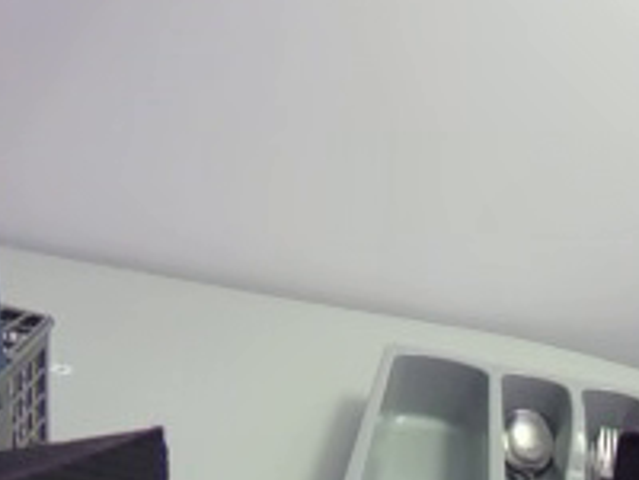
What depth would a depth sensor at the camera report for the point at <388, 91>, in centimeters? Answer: 76.5 cm
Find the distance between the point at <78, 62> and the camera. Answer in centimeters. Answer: 78.8 cm
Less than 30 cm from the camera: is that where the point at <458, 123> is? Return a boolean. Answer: false
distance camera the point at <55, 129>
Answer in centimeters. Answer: 80.9 cm
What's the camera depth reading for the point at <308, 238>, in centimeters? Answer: 81.2 cm
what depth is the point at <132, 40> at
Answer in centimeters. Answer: 77.6 cm
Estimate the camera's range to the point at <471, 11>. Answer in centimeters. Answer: 73.5 cm
